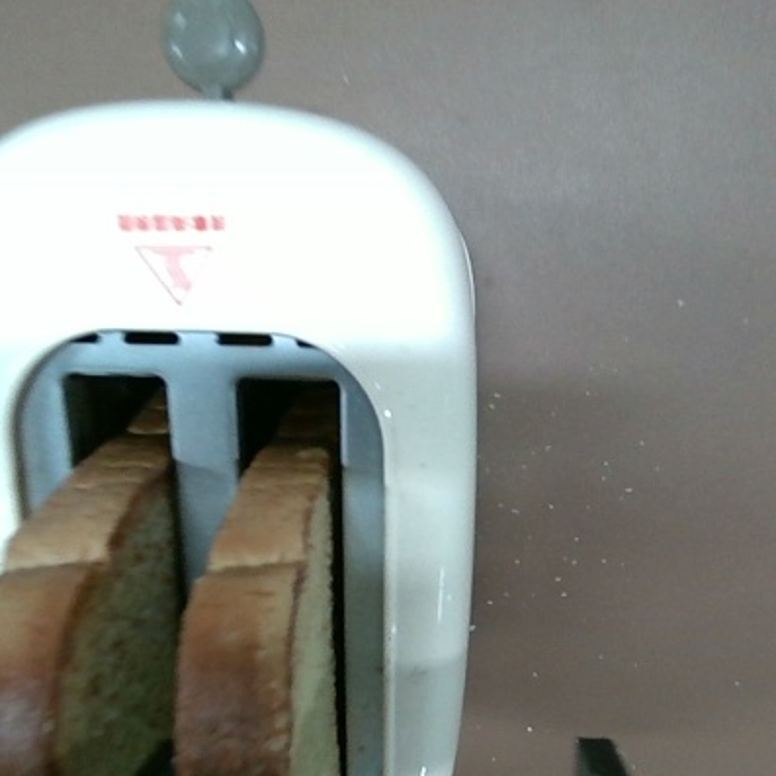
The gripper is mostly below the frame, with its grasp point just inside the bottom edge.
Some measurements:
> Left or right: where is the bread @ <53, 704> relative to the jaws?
left
